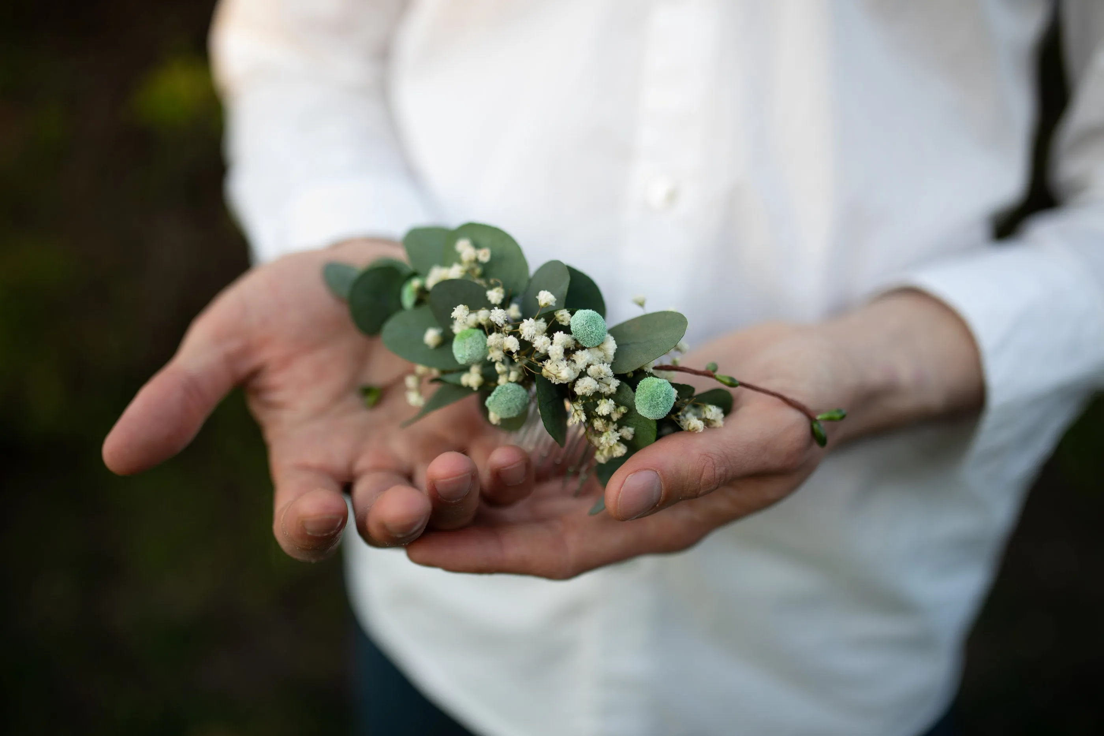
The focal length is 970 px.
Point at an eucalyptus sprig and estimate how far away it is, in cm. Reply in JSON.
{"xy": [530, 342], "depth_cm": 28.4}
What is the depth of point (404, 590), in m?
0.40
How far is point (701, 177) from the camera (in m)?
0.34
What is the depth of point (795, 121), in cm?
34.3
